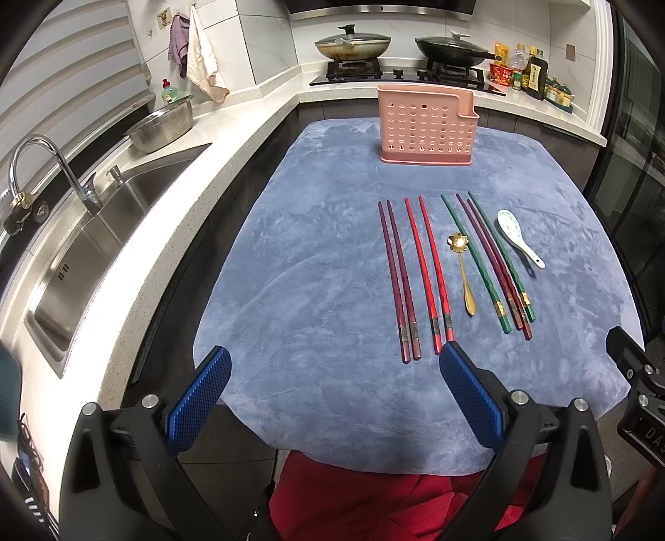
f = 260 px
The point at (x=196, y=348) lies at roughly 28.1 centimetres from the camera.
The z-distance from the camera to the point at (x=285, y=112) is 64.6 centimetres.
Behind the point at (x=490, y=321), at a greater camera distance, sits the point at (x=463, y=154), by 16.7 centimetres.
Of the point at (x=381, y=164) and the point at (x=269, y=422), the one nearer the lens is the point at (x=269, y=422).
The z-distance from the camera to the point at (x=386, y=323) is 26.6 centimetres.
